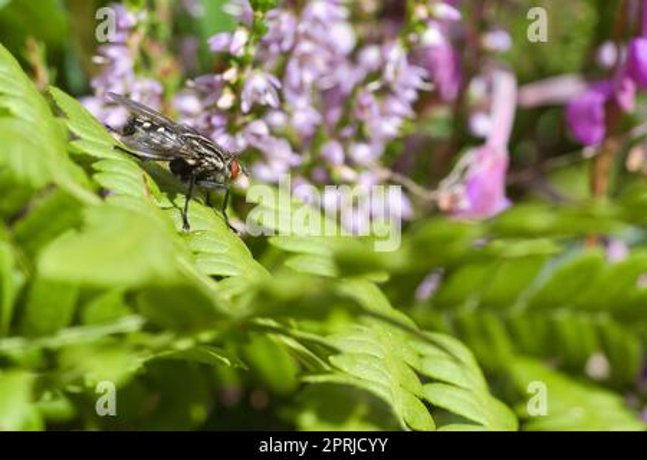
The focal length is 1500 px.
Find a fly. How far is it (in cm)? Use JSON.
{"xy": [179, 151], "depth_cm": 11.7}
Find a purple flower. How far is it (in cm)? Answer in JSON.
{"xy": [485, 161], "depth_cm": 15.0}
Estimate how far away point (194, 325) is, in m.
0.088
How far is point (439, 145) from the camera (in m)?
0.165
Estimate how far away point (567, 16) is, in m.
0.176
